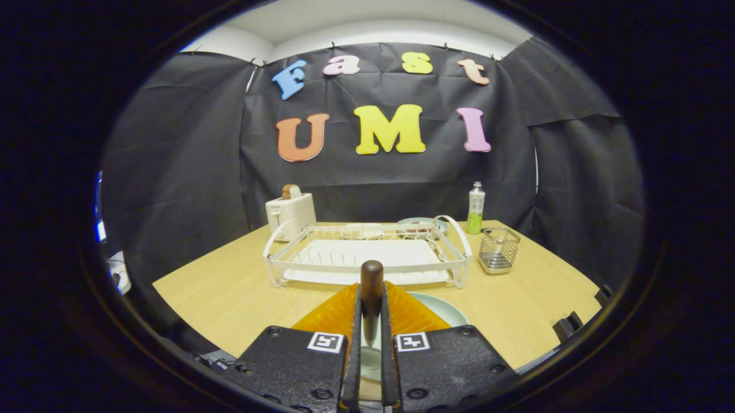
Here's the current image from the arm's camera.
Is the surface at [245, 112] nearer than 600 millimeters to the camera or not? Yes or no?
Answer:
no
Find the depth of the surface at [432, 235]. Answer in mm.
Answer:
Roughly 549 millimeters.
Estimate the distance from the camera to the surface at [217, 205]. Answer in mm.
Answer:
I'd say 704 millimeters.
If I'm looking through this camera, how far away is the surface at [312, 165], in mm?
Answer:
About 877 millimeters from the camera.
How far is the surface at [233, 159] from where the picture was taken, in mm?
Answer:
It's roughly 787 millimeters from the lens.
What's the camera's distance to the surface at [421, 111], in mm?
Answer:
The surface at [421, 111] sits about 796 millimeters away.
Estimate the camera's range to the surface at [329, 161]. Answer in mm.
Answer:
874 millimeters from the camera.
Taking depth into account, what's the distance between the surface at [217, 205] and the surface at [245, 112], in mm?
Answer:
Looks like 669 millimeters.
